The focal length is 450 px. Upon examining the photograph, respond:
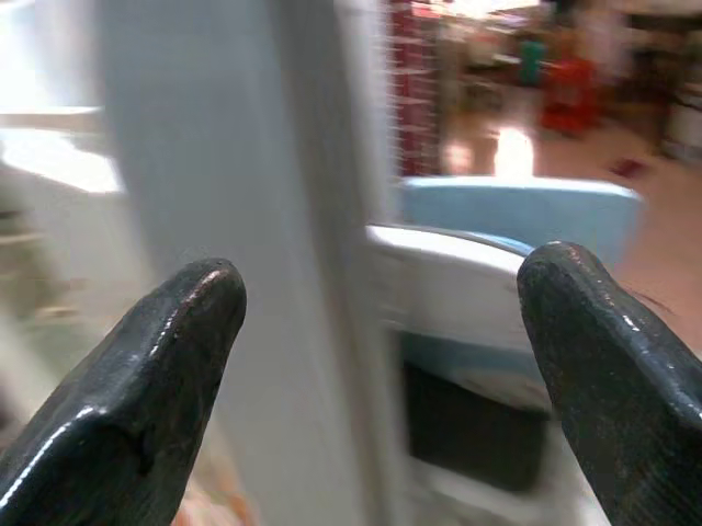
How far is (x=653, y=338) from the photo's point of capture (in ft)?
0.208

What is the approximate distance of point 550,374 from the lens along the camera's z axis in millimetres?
88

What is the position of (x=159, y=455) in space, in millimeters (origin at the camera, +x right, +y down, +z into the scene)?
(-27, 28, 63)

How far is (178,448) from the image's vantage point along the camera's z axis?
0.068 m

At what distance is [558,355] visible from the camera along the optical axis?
3.32 inches

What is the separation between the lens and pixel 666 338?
63 millimetres

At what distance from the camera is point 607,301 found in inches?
2.82

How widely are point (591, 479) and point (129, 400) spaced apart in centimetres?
7.3

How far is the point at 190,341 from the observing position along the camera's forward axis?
71 millimetres

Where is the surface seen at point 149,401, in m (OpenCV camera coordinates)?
(-0.027, 0.020, 0.060)

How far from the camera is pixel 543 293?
0.291 feet

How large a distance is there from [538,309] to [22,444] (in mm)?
88

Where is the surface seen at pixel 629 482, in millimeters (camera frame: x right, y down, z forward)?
(41, 33, 65)

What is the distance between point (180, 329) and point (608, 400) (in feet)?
0.223

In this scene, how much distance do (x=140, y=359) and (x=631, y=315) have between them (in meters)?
0.073

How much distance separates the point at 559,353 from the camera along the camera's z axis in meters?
0.084
